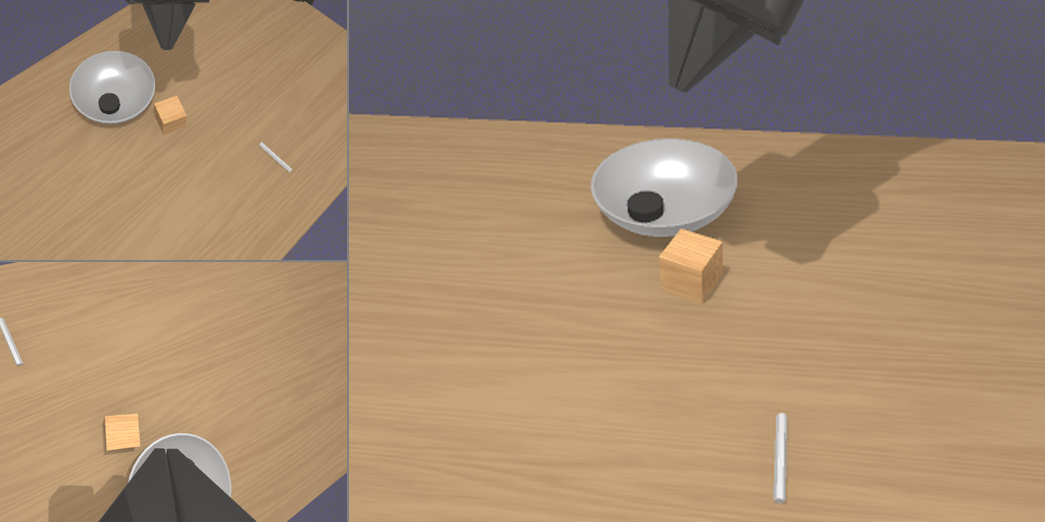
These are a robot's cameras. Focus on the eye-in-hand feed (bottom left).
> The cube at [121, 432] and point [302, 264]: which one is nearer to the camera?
cube at [121, 432]
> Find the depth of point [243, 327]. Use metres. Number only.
0.400
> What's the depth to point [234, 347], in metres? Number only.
0.387
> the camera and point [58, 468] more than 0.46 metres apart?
no
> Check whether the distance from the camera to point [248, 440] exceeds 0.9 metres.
no
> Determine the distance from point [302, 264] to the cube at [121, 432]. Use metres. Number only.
0.537
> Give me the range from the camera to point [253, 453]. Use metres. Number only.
0.369
